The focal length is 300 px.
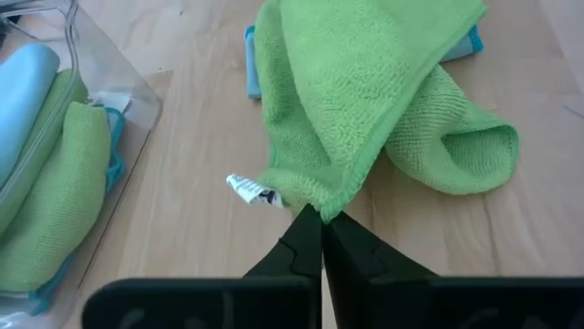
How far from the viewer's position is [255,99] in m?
0.26

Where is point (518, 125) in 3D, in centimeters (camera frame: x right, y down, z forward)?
(14.4, -2.7, 18.7)

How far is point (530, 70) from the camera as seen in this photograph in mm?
201

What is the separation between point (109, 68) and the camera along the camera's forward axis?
285 millimetres

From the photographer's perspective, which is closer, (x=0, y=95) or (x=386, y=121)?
(x=386, y=121)

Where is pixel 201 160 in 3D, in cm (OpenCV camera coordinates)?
(-7.9, -0.6, 24.9)

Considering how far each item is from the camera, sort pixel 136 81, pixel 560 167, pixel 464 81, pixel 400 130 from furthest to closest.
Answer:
pixel 136 81 → pixel 464 81 → pixel 560 167 → pixel 400 130

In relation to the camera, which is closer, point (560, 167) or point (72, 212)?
point (560, 167)

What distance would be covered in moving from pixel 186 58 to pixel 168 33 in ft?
0.20

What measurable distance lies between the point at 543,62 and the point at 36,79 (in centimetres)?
38.2

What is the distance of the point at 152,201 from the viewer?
0.24 m

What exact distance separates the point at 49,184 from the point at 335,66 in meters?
0.23

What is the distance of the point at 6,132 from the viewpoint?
0.22m

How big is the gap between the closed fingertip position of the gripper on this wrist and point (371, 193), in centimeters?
9.6

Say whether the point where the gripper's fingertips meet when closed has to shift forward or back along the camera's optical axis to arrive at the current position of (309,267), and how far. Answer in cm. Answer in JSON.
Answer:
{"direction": "back", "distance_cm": 4.8}

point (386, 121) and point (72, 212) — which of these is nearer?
point (386, 121)

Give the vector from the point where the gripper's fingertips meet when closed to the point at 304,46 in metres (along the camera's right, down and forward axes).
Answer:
(-0.005, -0.080, 0.039)

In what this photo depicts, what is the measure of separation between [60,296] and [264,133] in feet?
0.68

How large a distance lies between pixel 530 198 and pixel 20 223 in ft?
1.12

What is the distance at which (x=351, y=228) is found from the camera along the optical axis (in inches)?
3.26

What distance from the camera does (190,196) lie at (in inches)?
9.33

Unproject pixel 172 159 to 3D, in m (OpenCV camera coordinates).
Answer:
(-0.108, -0.007, 0.259)

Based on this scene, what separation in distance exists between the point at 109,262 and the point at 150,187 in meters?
0.07

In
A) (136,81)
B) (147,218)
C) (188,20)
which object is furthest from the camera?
(188,20)

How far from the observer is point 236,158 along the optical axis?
9.44 inches

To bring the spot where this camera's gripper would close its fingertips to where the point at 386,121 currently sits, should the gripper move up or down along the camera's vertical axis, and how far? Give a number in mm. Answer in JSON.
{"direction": "up", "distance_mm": 38}

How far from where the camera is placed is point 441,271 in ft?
0.54
